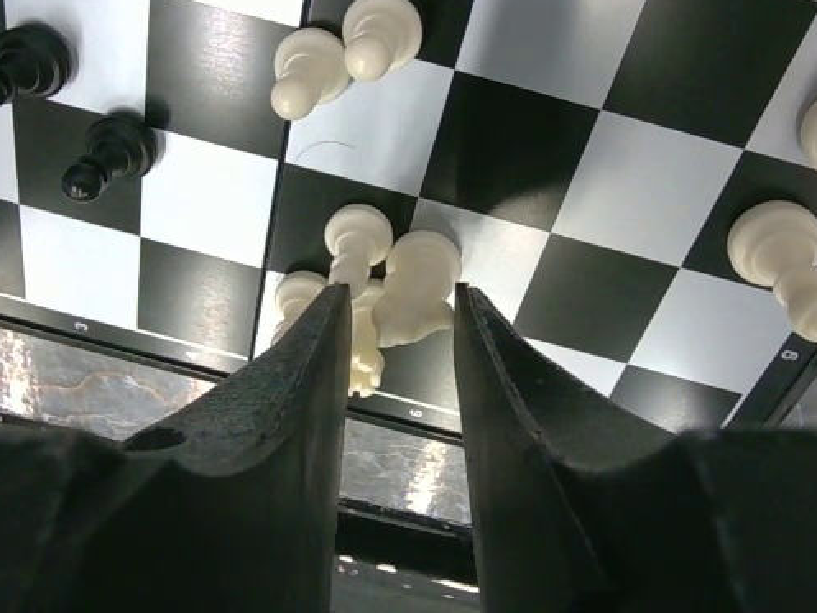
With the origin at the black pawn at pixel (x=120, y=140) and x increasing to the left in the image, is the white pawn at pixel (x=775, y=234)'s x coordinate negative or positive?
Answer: Negative
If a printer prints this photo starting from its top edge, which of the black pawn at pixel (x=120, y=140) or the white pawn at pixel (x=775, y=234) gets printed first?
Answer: The black pawn
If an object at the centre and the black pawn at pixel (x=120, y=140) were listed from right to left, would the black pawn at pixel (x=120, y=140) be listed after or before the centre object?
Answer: After
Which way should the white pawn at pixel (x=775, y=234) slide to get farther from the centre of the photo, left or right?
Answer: Right
